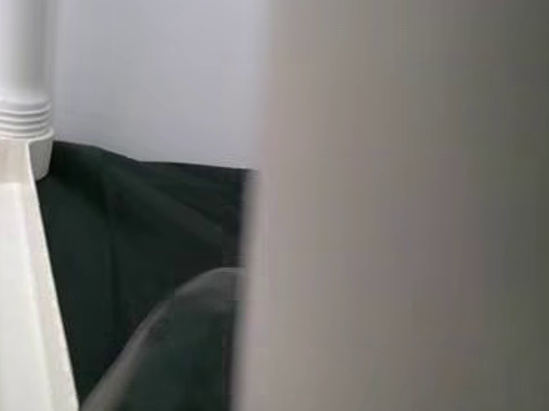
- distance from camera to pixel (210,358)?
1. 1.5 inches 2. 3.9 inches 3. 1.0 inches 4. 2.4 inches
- 4
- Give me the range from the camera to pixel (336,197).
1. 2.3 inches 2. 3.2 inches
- 1
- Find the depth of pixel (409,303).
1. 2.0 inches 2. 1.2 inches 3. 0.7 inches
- 1
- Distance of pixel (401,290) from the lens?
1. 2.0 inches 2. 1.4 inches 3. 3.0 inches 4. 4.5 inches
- 1
